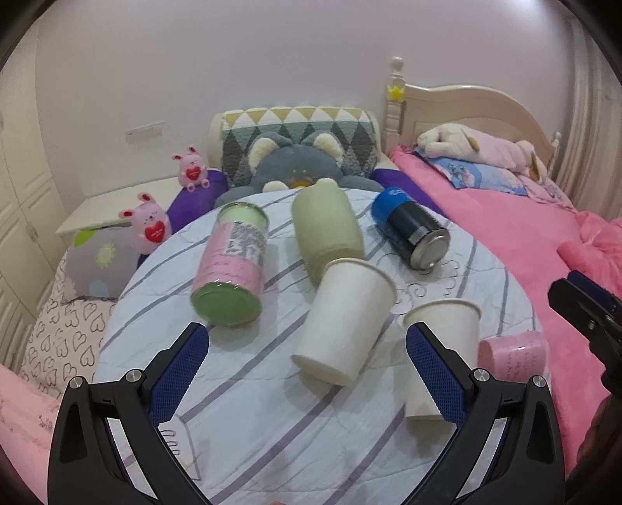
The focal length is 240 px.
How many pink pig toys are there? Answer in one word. Two
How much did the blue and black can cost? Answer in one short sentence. I can't tell its price from the photo.
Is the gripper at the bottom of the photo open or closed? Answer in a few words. It is open.
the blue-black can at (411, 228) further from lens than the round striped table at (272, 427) Yes.
